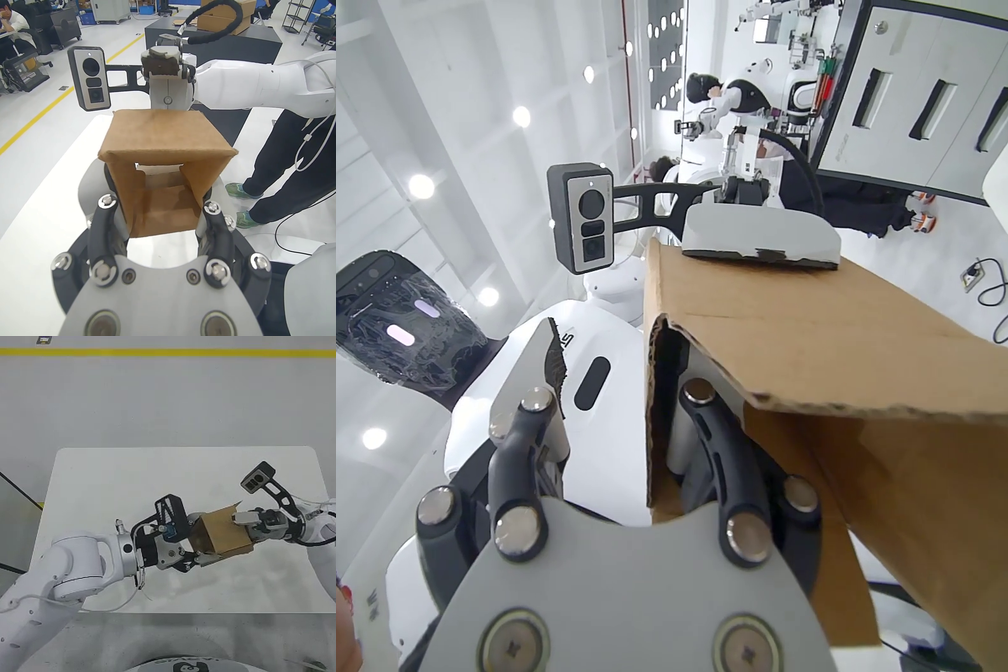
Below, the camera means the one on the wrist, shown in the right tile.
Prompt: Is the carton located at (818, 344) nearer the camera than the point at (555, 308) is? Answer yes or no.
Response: yes

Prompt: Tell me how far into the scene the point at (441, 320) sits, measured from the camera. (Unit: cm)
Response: 40.8 centimeters

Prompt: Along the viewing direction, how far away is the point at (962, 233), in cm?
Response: 169.0 centimeters

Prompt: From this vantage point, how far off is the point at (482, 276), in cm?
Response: 395.9 centimeters

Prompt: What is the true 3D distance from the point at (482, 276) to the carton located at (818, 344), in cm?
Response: 479.2 centimeters

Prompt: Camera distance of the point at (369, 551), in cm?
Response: 300.1 centimeters

